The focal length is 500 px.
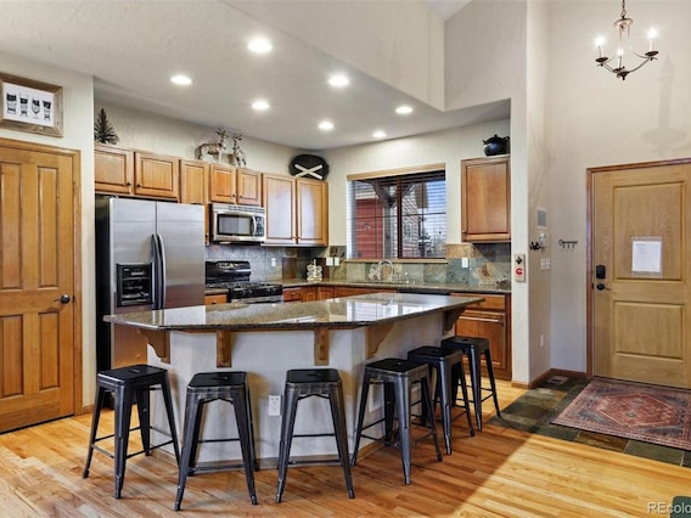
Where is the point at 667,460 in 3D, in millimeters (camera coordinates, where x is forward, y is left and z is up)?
(3033, -1921, -1203)

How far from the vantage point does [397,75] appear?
166 inches

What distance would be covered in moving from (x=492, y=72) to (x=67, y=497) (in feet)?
15.1

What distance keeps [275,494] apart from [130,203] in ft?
8.60

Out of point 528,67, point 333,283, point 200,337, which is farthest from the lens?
point 333,283

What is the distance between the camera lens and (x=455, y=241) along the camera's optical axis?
18.7 feet

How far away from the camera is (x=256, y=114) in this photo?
16.5 feet

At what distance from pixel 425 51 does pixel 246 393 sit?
353 cm

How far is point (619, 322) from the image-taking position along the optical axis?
491 centimetres

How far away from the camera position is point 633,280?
4837 millimetres

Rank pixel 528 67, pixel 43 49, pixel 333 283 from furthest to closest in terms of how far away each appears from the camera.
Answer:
1. pixel 333 283
2. pixel 528 67
3. pixel 43 49

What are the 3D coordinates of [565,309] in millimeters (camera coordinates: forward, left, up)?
(5141, -2229, -513)

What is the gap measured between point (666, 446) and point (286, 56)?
3.64 m

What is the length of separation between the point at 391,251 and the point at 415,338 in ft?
9.10

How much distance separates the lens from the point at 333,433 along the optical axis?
2.85 meters

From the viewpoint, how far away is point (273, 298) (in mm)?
5460

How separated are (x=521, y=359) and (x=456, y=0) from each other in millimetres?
3368

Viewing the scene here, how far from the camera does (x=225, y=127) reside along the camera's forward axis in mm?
5521

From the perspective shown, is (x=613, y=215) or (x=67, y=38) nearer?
(x=67, y=38)

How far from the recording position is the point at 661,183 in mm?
4644

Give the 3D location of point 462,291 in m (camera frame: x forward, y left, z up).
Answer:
(4.97, -1.16, -0.32)

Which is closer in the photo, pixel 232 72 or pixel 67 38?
pixel 67 38
